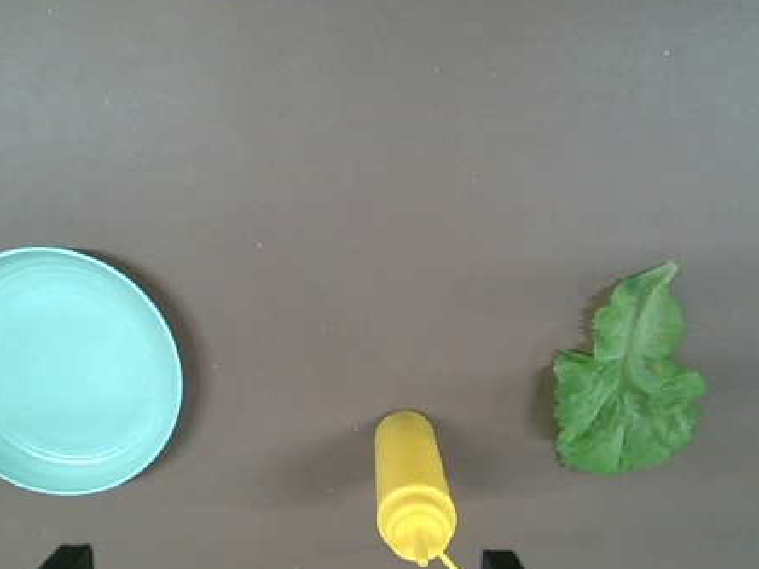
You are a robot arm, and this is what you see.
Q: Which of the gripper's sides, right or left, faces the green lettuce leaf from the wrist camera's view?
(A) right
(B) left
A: A
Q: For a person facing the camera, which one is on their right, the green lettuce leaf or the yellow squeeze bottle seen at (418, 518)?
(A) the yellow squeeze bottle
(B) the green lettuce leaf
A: A
